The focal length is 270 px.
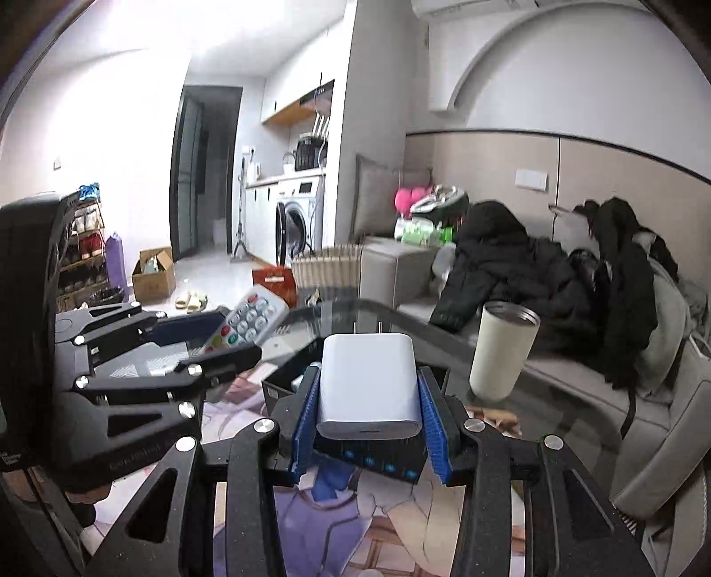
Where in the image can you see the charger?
(368, 384)

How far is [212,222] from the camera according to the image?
3.095 meters

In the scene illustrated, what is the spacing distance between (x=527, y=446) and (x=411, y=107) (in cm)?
204.9

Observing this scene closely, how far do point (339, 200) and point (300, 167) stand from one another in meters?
0.606

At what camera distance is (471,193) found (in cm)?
135.1

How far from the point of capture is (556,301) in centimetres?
63.9

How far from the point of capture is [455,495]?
211 millimetres

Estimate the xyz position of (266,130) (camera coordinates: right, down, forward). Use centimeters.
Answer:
(-120.7, -211.7, 257.6)

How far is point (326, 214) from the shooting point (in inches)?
59.94

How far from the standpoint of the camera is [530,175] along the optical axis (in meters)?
1.075

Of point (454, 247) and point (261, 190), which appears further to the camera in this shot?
point (261, 190)

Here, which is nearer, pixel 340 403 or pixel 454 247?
pixel 340 403

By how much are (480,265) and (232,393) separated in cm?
88.6

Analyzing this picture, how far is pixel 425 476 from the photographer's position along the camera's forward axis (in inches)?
9.28

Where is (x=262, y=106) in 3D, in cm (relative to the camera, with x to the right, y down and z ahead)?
(-125.2, -239.2, 240.1)

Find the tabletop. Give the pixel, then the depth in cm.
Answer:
(575, 402), 34.3 cm

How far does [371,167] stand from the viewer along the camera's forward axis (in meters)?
1.406

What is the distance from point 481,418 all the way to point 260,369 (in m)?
0.324

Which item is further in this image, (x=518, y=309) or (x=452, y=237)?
(x=452, y=237)
